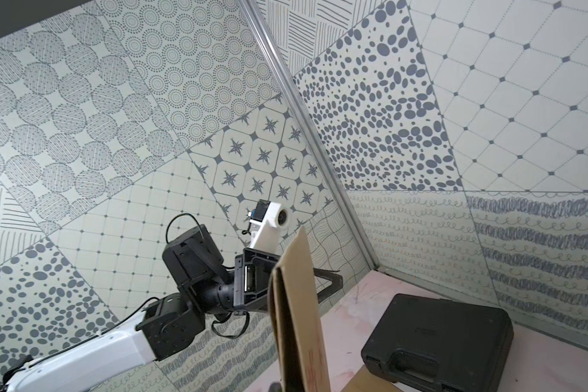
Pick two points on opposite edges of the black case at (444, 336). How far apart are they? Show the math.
Real span ≈ 18.4 cm
Edge pixels: (421, 390), (459, 302)
Apparent span = sqrt((459 - 421)^2 + (390 - 302)^2) = 96 px
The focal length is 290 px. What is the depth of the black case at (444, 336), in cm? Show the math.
Distance from the camera = focal length * real span / apparent span = 290 * 18.4 / 96 = 55.6 cm
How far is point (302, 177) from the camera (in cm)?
86.2
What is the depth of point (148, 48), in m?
0.67
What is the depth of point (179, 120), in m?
0.71
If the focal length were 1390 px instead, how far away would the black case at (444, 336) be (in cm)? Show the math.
Distance from the camera = focal length * real span / apparent span = 1390 * 18.4 / 96 = 266.4 cm
